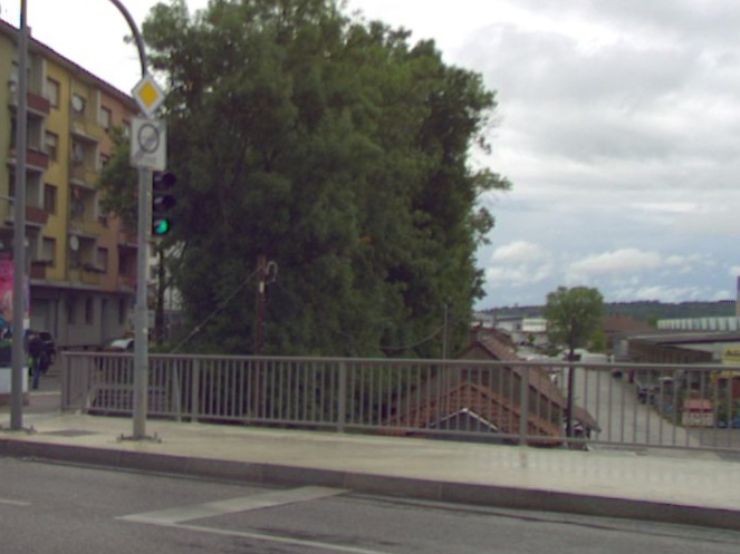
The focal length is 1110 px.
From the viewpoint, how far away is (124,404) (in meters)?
10.4

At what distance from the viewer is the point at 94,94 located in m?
64.7

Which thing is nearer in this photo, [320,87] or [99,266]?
[320,87]

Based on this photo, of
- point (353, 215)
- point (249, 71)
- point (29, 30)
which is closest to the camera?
point (29, 30)

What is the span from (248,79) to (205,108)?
305cm

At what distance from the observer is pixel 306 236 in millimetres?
40408

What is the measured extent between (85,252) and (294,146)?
119 ft

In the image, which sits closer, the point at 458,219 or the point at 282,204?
the point at 282,204

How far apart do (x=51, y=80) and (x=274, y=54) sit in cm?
3051

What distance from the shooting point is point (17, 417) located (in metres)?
20.5

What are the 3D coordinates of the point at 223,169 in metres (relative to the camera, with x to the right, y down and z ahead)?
(-4.48, -3.22, 34.18)

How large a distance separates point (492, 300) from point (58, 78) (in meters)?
51.5

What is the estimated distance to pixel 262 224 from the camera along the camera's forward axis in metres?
34.0

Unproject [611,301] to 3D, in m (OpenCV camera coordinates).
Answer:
(2.57, 0.27, 13.03)

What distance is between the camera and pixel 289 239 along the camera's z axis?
34.0m

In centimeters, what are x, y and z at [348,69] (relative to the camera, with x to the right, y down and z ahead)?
(-73, -612, 3462)

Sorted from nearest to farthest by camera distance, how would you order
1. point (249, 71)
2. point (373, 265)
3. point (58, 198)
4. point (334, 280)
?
point (249, 71) < point (334, 280) < point (373, 265) < point (58, 198)

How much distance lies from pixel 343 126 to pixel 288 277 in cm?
501

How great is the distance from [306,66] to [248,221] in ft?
15.7

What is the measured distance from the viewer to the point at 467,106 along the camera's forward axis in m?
63.4

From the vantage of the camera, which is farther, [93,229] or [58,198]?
[93,229]

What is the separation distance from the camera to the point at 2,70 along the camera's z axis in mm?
53209

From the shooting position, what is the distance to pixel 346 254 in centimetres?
3509
